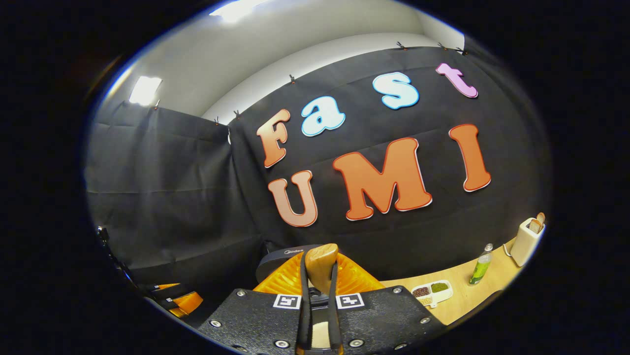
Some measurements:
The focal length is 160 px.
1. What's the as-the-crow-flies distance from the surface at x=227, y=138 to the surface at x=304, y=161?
30 in
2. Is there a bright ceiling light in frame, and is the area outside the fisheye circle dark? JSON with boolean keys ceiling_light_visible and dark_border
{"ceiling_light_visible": true, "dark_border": true}
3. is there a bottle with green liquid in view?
Yes, on the right.
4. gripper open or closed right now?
Closed, or nearly so, on a wooden-looking piece.
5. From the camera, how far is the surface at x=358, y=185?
25 in
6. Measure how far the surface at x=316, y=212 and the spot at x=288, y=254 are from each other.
19 in
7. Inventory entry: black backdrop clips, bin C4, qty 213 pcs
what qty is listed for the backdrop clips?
213 pcs
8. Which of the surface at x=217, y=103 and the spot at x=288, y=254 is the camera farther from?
The surface at x=217, y=103
